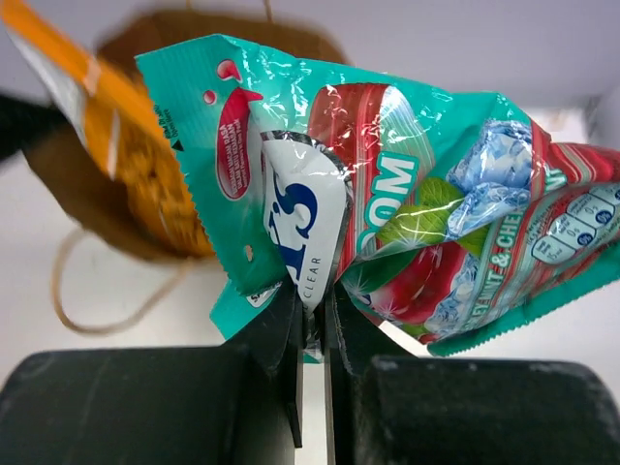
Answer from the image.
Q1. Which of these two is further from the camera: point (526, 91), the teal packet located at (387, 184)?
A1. Point (526, 91).

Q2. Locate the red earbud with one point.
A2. This image doesn't seem to have a red earbud in it.

